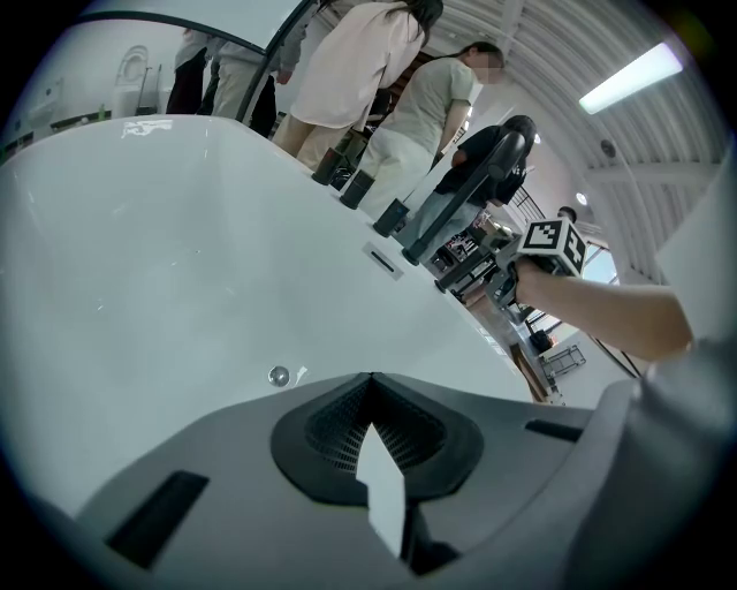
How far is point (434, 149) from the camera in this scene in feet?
2.15

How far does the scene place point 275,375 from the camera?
0.46 meters

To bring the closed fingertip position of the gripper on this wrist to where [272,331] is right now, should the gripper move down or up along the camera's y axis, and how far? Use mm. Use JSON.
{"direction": "down", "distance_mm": 72}

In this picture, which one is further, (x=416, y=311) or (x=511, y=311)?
(x=416, y=311)

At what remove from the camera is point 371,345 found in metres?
0.47

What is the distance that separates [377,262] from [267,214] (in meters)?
0.31

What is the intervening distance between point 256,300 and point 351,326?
0.31 metres

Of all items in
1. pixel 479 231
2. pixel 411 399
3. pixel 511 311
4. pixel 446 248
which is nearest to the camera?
pixel 411 399

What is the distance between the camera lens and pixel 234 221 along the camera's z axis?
1.357 feet

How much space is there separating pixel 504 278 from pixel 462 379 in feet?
1.19

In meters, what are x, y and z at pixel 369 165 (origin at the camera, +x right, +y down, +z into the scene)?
(0.006, -0.640, 0.775)

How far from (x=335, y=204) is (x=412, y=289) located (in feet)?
0.84

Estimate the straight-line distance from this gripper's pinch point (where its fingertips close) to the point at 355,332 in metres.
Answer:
0.36

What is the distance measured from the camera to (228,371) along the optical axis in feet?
1.25

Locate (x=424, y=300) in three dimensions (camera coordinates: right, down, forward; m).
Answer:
(0.132, 0.022, 0.395)

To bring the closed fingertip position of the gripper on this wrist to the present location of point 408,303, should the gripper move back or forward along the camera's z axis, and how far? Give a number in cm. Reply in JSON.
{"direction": "forward", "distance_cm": 29.5}

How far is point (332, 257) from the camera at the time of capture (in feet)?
1.32

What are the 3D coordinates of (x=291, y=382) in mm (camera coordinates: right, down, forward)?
(-239, 288, 487)

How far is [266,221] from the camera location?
1.313 ft

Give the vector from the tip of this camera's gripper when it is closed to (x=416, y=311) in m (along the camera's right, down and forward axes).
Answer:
(0.108, -0.003, 0.299)

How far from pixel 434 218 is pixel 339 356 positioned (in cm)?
87.7

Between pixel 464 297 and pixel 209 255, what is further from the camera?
pixel 464 297

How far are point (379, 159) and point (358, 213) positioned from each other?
1.989ft

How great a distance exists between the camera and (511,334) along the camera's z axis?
2609 mm

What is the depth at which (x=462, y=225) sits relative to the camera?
3.158 ft

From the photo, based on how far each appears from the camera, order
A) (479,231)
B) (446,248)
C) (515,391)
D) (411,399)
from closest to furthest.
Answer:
(411,399)
(515,391)
(479,231)
(446,248)
